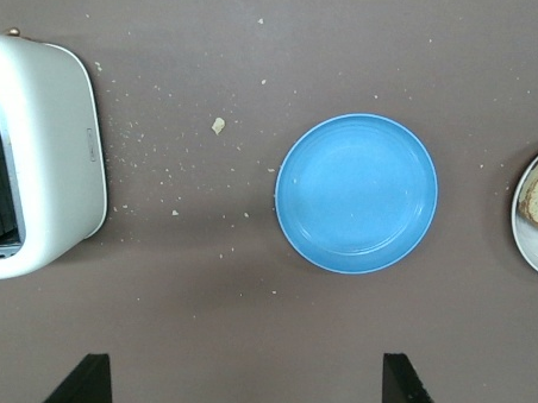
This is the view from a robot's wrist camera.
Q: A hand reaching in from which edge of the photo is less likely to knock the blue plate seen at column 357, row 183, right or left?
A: Left.
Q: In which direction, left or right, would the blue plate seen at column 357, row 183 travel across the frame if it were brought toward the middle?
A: Left.
